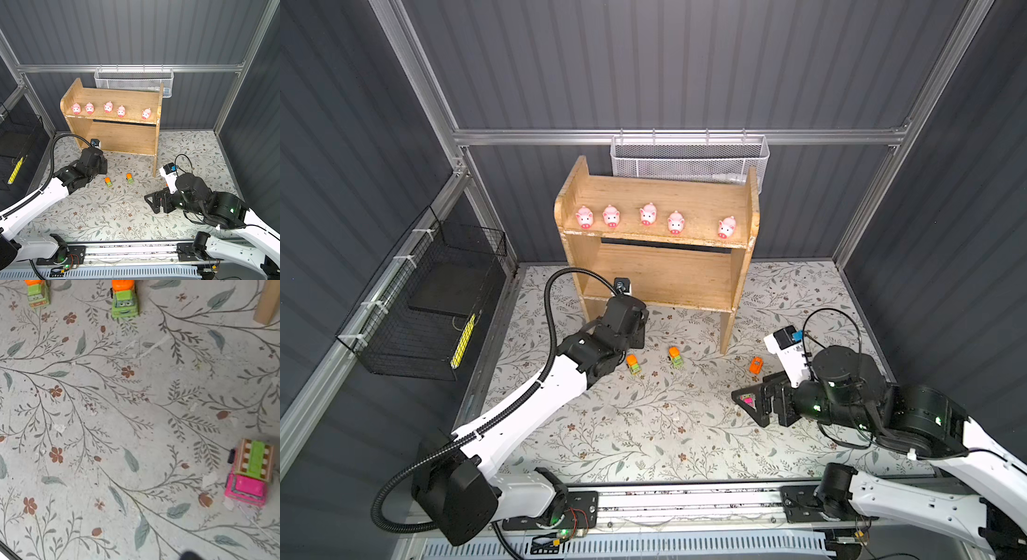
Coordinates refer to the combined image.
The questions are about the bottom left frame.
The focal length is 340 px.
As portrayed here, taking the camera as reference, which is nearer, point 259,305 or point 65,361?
point 259,305

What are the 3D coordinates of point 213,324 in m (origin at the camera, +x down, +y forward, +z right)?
(-0.100, 0.413, 0.073)

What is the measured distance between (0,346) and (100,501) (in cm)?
23.7

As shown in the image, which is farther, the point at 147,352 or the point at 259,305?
the point at 147,352

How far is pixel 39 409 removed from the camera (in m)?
0.41

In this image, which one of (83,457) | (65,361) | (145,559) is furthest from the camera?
(65,361)

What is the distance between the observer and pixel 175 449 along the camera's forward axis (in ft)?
1.28

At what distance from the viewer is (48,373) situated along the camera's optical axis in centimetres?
42.2

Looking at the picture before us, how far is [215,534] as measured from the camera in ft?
1.21

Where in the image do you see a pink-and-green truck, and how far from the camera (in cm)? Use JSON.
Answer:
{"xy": [249, 472], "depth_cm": 34.7}

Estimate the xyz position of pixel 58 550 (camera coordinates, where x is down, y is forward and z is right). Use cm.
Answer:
(13.3, 37.5, -8.9)

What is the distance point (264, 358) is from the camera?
1.312ft

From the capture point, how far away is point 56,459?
15.62 inches

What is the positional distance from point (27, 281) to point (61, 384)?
0.14 m

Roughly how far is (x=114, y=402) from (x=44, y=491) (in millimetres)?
126

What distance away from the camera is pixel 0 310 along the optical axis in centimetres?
45.2

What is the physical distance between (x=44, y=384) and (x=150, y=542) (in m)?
0.20

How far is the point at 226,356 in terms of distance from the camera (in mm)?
404
